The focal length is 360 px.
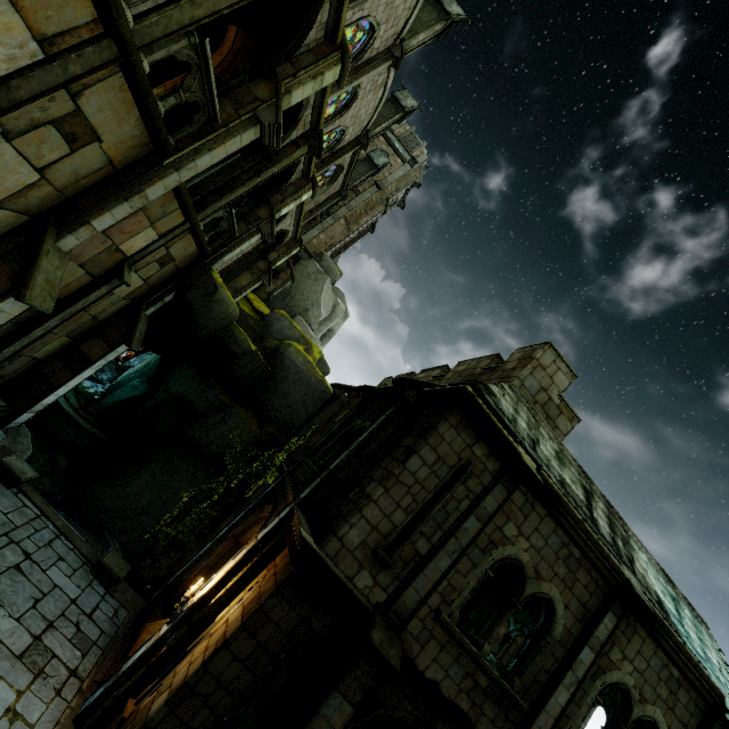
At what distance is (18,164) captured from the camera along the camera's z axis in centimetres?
632

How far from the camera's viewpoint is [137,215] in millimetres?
9570

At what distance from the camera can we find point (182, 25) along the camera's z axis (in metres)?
6.30

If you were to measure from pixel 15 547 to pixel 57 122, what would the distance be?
9540mm

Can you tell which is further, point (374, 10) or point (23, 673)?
point (374, 10)

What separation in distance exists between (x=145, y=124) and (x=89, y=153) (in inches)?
48.1

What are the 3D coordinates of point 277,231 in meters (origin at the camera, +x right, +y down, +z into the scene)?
(-4.45, -6.77, 18.61)

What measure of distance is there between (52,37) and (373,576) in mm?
9930

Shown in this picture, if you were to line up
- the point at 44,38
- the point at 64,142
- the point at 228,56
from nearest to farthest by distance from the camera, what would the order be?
the point at 44,38 < the point at 64,142 < the point at 228,56

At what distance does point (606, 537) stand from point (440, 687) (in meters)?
5.07

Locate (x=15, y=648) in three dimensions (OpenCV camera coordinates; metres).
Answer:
(-6.85, 5.58, 7.16)

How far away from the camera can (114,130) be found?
7.06m

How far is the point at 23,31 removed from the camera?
4.90m

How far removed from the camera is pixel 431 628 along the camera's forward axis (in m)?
6.90

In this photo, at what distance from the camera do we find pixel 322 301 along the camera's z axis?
30.8 meters

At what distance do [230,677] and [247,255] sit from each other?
2485 cm

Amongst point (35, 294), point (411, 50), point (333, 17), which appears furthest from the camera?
point (411, 50)

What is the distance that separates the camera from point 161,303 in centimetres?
1378

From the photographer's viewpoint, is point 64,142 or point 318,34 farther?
point 318,34

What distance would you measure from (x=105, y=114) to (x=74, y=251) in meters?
3.82

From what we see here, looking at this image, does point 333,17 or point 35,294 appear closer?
point 35,294

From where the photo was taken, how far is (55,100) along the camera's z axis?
589cm

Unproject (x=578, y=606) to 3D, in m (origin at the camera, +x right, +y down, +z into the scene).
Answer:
(4.57, 5.18, 7.80)
